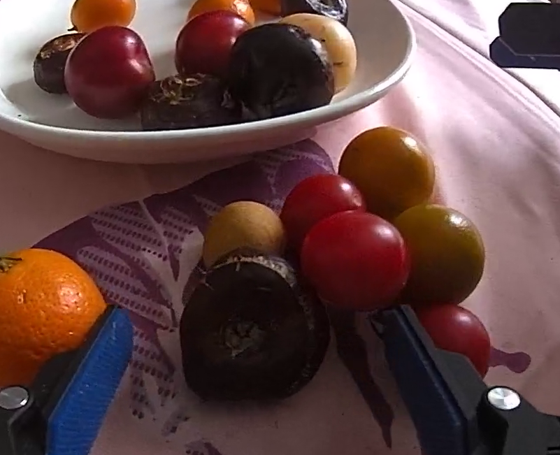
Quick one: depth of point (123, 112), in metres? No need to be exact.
Estimated at 0.17 metres.

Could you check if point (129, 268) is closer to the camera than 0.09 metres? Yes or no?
no

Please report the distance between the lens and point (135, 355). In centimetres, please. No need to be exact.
Around 13 centimetres.

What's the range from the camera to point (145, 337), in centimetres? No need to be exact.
It's about 13 centimetres away.

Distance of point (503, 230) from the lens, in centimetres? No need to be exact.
Depth: 17 centimetres.

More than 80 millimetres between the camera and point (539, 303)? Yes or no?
yes

